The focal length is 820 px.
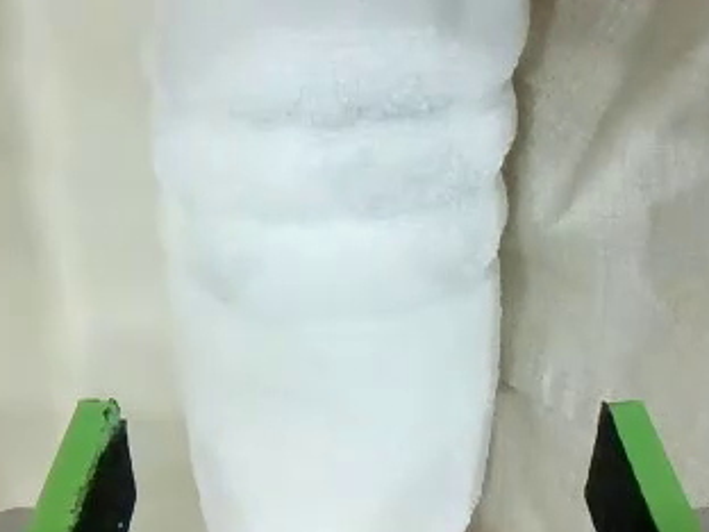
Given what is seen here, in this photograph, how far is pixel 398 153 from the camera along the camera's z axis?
0.147 m

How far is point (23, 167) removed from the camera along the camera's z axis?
21.1 cm

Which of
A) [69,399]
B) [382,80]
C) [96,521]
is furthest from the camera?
[69,399]

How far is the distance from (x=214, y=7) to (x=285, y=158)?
1.15 inches

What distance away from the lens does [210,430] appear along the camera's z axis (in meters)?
0.191

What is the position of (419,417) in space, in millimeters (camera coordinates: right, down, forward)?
(14, 34, 182)

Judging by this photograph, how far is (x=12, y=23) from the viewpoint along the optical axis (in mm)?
192

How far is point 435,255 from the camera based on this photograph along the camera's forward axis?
0.525ft

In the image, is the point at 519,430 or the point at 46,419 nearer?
the point at 519,430

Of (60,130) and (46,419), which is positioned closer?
(60,130)

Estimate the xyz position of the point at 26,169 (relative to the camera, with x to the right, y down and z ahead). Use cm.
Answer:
(-9.0, -2.6, 21.2)

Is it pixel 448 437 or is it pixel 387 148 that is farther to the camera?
pixel 448 437

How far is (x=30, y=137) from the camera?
208 mm

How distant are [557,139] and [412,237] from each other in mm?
52

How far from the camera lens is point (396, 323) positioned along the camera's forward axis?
6.56 inches

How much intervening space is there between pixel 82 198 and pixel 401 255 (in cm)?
10.4

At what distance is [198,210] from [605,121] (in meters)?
0.087

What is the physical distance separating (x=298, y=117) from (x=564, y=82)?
74 mm

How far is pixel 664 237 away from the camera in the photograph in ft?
0.531

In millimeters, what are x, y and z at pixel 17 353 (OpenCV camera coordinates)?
(-103, 28, 238)

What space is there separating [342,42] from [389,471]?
0.102 m

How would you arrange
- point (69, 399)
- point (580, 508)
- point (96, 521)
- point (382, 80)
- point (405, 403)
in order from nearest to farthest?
point (96, 521), point (382, 80), point (405, 403), point (580, 508), point (69, 399)

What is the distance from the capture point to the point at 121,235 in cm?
22.5
